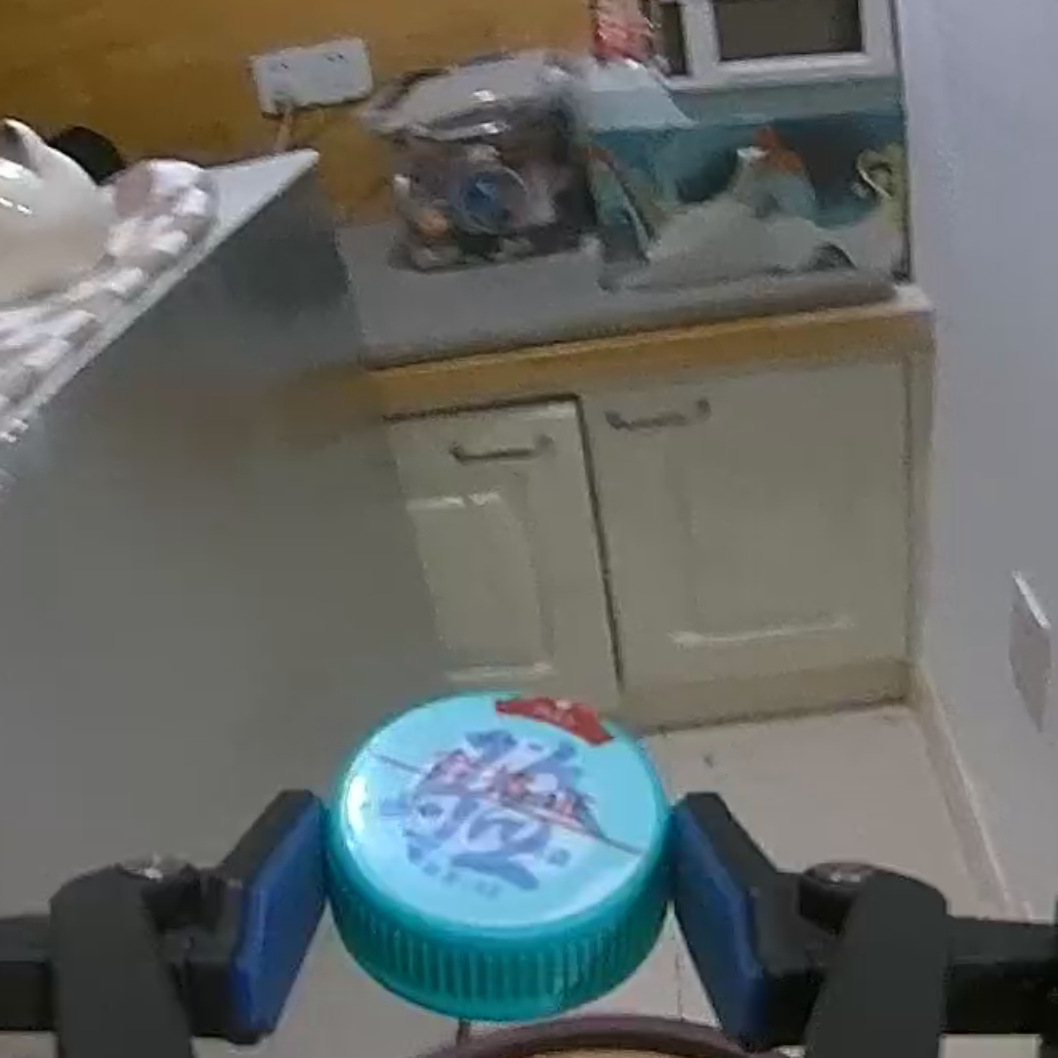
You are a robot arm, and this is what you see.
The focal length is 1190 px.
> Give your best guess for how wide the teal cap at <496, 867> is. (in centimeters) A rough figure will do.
4 cm
